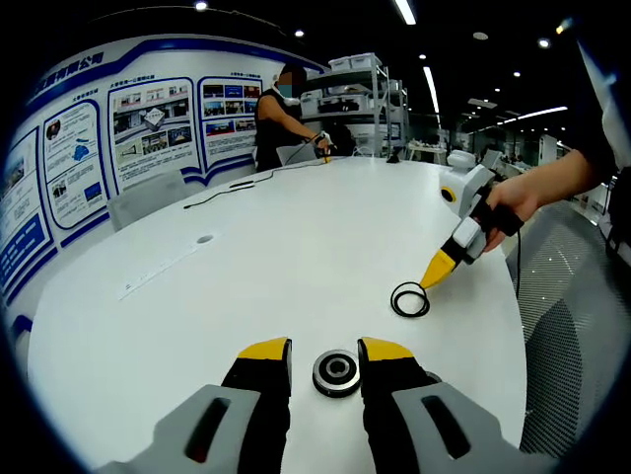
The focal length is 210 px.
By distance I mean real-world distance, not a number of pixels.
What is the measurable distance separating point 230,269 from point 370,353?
28.8 cm

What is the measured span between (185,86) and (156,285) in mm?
2231

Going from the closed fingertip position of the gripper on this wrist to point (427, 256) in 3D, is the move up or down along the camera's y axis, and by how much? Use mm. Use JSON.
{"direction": "up", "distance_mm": 36}

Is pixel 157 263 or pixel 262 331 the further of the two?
pixel 157 263

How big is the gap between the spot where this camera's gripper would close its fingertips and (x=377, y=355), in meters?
0.038

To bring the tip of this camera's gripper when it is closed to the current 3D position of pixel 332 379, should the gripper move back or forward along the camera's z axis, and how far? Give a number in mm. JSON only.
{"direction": "forward", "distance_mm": 26}

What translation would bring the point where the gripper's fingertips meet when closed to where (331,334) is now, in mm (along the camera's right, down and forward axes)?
(7, 38, 89)

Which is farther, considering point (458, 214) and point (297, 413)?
point (458, 214)

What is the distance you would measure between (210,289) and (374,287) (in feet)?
0.767

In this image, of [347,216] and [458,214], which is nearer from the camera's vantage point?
[458,214]

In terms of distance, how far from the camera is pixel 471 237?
18.4 cm

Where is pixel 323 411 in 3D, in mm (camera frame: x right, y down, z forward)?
(2, 138, 130)

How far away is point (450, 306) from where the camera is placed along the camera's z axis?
216mm

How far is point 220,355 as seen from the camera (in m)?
0.178

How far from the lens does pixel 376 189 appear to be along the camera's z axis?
0.687m

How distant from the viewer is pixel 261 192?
0.758 m

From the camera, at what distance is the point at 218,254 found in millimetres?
364

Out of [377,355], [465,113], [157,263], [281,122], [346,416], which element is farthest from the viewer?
[465,113]

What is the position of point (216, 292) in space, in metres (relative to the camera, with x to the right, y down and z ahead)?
(-0.151, 0.072, 0.268)

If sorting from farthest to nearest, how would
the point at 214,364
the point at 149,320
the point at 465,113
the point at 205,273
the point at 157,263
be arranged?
the point at 465,113 > the point at 157,263 > the point at 205,273 > the point at 149,320 > the point at 214,364

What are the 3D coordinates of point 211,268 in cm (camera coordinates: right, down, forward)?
(-18.9, 4.4, 32.3)

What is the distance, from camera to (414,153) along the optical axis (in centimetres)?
503.5

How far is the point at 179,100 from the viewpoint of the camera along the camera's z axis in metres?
1.350

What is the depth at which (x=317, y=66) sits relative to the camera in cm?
276.3

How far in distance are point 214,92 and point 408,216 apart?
2.418 m

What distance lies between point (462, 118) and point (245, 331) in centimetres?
756.0

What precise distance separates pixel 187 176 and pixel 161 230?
1.683 m
